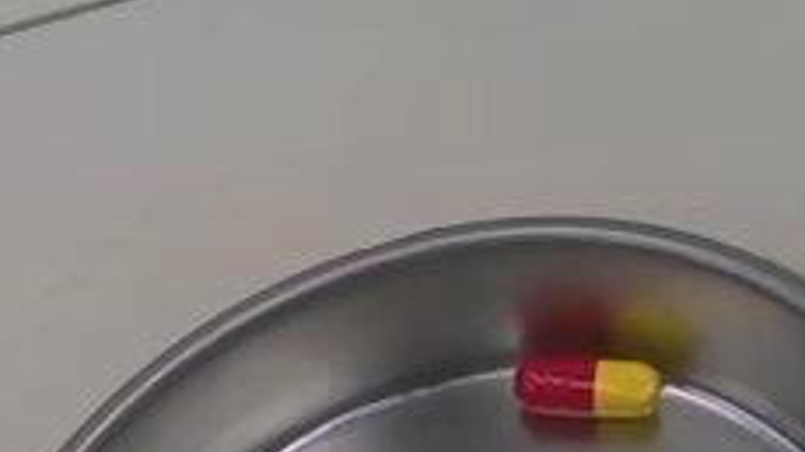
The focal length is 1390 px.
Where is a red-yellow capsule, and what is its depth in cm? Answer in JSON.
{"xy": [561, 383], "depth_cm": 17.1}
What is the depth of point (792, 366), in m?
0.158
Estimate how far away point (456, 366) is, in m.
0.175
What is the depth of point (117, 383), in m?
0.193
